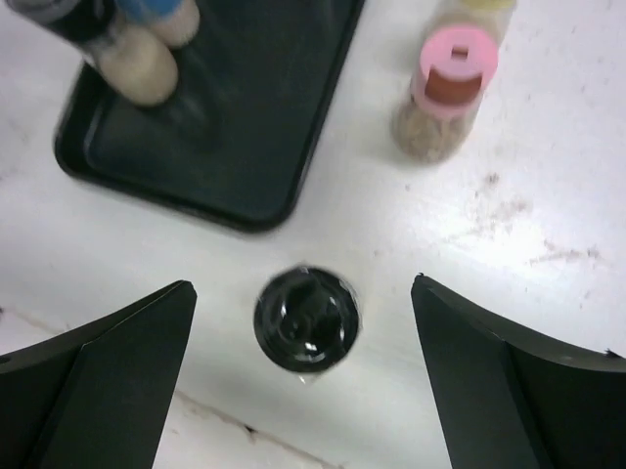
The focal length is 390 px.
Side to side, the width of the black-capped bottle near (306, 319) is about 5.9 centimeters.
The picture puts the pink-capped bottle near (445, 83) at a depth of 23.2 centimeters.
